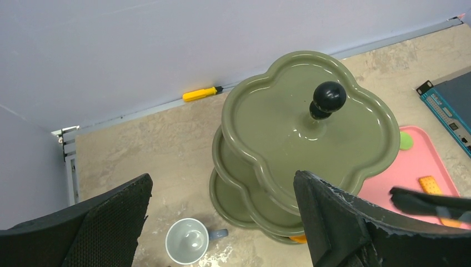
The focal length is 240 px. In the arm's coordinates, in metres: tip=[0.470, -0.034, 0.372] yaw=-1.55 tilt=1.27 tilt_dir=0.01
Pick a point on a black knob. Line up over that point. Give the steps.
Black knob: at (329, 97)
Spot straight below the gripper: (232, 225)
Error right in the picture: about 0.091 m
Error up in the picture: about 0.083 m
Picture right, in the arm's axes = (cos(yaw), sin(yaw)) = (cos(-1.55), sin(-1.55)) = (0.021, -1.000)
Picture up, in the arm's axes = (-sin(yaw), cos(yaw)) = (1.000, 0.021)
Move = error right * picture right + error up * picture up = 0.091 * (0.021, -1.000) + 0.083 * (1.000, 0.021) = (0.085, -0.089) m
New position = tip + move = (0.470, -0.034) + (0.085, -0.089) = (0.555, -0.123) m
Length of the move = sqrt(0.085^2 + (-0.089)^2) = 0.123 m
Already lined up (within 0.02 m)? 0.123 >= 0.02, so no
